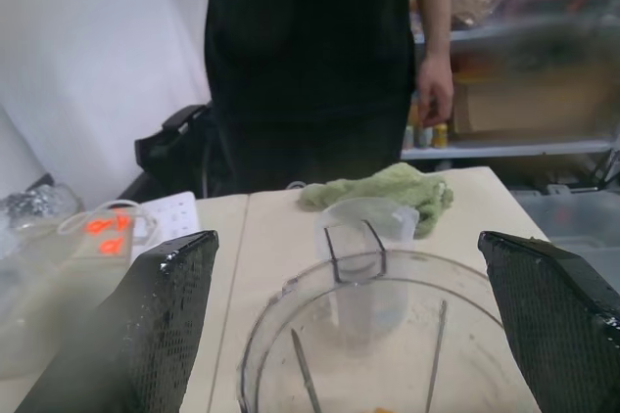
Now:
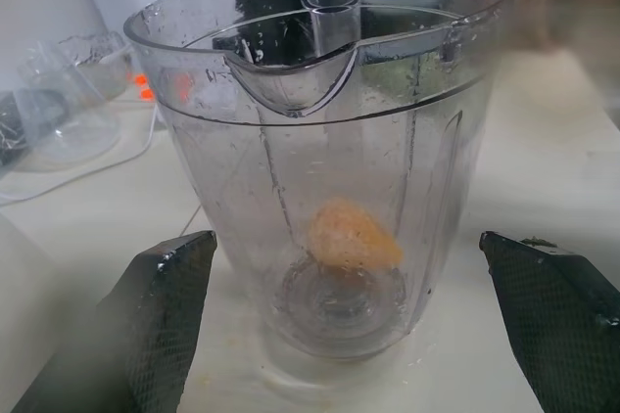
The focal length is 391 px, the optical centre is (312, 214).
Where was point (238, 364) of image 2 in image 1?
out of view
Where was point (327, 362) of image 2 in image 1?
out of view
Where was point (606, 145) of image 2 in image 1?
hidden
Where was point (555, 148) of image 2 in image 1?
hidden
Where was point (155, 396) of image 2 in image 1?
on the gripper
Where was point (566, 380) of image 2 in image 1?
on the gripper
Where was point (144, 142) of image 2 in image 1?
hidden
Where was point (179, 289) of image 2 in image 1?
on the gripper
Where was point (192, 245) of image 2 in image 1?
on the gripper
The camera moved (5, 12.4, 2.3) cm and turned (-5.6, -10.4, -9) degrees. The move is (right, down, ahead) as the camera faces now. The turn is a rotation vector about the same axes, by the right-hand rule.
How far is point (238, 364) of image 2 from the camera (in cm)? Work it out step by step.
In image 1: out of view, so can't triangulate
Estimated depth ≈ 21.8 cm
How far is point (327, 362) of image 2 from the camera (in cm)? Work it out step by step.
In image 1: out of view, so can't triangulate
Estimated depth ≈ 21.4 cm
